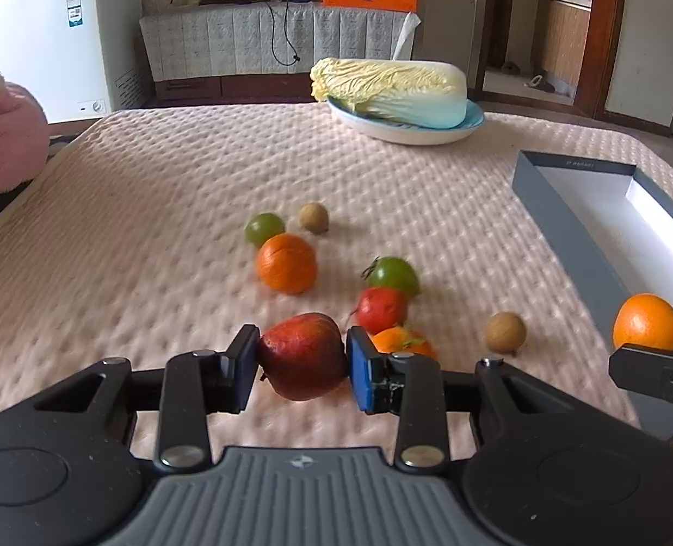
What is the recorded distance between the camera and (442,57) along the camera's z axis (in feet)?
6.367

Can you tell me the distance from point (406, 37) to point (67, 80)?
1.489 metres

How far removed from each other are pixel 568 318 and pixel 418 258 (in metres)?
0.121

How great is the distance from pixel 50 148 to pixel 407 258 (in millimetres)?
478

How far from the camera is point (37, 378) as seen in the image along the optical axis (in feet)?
0.603

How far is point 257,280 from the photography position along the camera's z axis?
26.7 centimetres

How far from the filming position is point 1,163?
10.62 inches

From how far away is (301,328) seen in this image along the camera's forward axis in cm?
14.0

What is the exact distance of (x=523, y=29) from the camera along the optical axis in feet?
9.288

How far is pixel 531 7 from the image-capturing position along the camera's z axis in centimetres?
268.8

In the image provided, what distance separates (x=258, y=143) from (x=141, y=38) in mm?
1775

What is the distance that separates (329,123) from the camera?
48.6 centimetres

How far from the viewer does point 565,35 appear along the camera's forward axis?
8.009 ft

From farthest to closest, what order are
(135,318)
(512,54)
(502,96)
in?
(512,54) > (502,96) > (135,318)

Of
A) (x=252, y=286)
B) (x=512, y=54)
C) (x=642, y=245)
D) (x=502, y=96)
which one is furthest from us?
(x=512, y=54)

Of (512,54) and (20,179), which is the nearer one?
(20,179)

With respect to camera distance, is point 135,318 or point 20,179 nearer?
point 135,318

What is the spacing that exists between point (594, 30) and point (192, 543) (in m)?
3.057

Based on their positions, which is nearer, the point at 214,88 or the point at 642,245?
the point at 642,245

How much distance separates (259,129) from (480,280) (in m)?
0.323

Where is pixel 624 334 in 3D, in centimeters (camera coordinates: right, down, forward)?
(11.9, 2.8, 13.6)

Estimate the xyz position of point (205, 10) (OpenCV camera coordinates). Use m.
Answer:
(-0.557, -1.143, 1.434)

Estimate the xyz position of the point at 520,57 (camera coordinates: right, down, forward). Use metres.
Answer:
(1.707, -1.886, 3.013)
